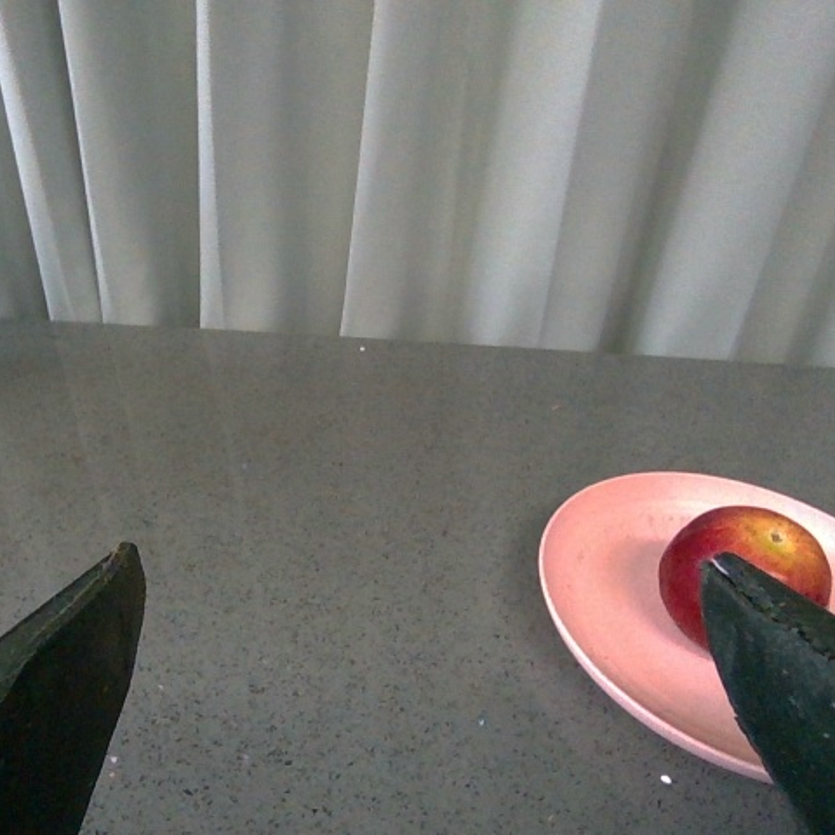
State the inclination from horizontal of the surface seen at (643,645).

3°

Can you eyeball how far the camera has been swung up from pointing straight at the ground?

60°

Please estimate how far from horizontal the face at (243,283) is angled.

79°

